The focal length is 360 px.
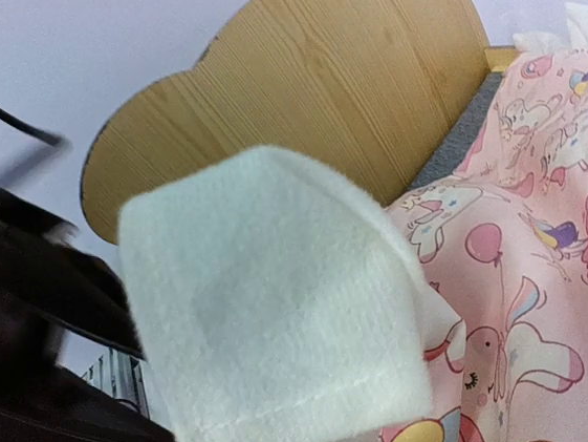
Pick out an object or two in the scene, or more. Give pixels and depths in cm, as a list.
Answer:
- blanket (268,311): 5.7 cm

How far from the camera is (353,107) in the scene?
0.783 feet

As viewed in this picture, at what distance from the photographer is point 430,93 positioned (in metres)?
0.277

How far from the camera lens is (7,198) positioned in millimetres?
102

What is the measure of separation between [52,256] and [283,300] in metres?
0.087

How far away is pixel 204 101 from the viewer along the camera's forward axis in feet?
0.609

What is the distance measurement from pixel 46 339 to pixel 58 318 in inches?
1.42

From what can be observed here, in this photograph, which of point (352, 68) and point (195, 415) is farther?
point (352, 68)

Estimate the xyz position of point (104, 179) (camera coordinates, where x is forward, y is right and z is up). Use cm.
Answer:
(16.7, -9.7, 2.2)

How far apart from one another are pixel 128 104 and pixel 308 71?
11.2cm

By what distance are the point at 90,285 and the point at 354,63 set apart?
0.212 m

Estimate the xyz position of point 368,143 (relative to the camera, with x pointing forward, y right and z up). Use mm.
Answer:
(253, 54, 56)

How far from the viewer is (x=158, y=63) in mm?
176

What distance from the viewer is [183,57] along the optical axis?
17.8 centimetres

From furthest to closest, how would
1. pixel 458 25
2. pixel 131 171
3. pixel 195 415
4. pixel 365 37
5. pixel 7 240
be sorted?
pixel 458 25
pixel 365 37
pixel 131 171
pixel 7 240
pixel 195 415

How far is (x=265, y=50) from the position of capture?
19.6 centimetres

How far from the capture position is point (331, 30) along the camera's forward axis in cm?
21.5

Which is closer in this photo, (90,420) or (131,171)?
(90,420)
